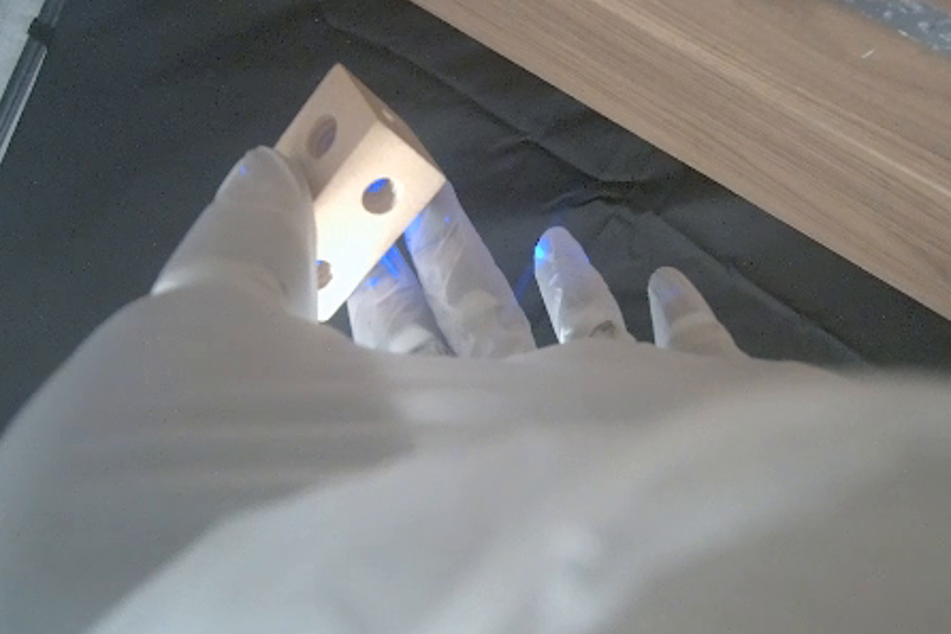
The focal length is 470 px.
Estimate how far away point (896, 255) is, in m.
0.379
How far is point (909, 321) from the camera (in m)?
0.438
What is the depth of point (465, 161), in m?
0.511
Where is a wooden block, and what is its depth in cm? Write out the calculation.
Location: (359, 186)
Edges: (275, 145), (390, 242)
Span in the image = sqrt((390 - 275)**2 + (242 - 145)**2) = 150 px
Real span ~ 3.8 cm
Depth = focal length * real span / span in the image = 470 * 3.8 / 150 = 11.9 cm
